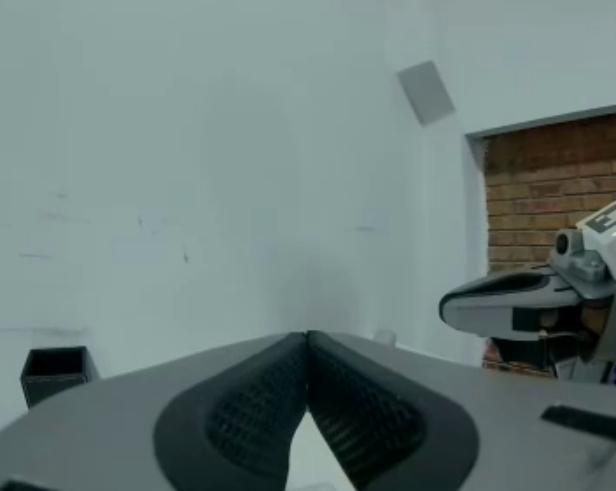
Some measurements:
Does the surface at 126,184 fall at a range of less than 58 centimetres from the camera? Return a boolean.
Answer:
true
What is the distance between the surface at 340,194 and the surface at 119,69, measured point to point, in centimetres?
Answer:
Roughly 57.4 centimetres.
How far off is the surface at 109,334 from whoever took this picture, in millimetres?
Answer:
Around 376 millimetres.
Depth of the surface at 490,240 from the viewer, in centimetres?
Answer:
Approximately 101.2 centimetres.
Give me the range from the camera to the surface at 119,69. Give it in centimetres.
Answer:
Depth: 33.6 centimetres.
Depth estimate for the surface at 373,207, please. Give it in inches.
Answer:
It's roughly 31.0 inches from the lens.
